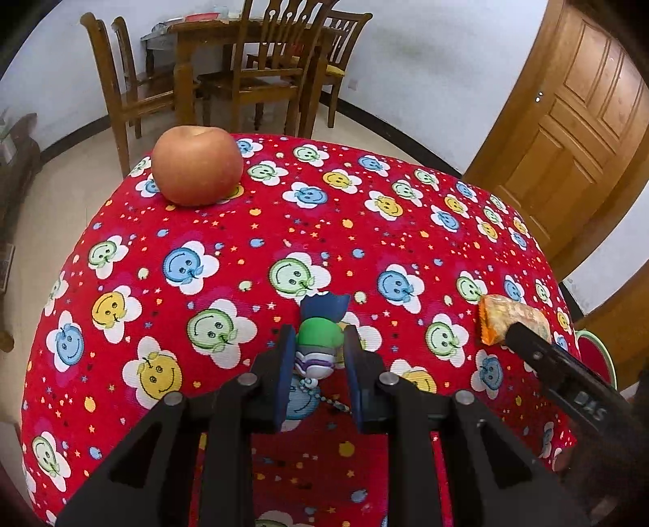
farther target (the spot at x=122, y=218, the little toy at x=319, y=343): spot at x=122, y=218
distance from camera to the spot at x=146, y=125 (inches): 51.1
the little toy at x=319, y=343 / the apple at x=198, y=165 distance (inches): 5.6
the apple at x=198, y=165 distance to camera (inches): 5.9
